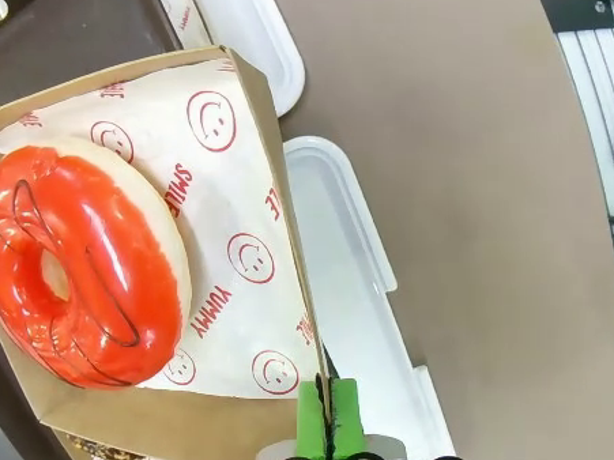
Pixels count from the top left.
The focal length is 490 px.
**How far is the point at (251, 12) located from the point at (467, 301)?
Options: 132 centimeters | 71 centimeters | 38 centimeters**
38 centimeters

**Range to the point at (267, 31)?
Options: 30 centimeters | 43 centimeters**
43 centimeters

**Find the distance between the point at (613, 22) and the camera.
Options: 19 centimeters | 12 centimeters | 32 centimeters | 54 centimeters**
54 centimeters

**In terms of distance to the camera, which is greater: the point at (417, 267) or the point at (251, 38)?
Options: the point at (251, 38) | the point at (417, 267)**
the point at (417, 267)

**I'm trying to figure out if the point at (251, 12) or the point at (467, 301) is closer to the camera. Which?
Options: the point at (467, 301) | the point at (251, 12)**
the point at (251, 12)

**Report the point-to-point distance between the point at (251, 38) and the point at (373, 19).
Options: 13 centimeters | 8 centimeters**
13 centimeters

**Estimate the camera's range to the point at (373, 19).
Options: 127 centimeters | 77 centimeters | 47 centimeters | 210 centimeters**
47 centimeters

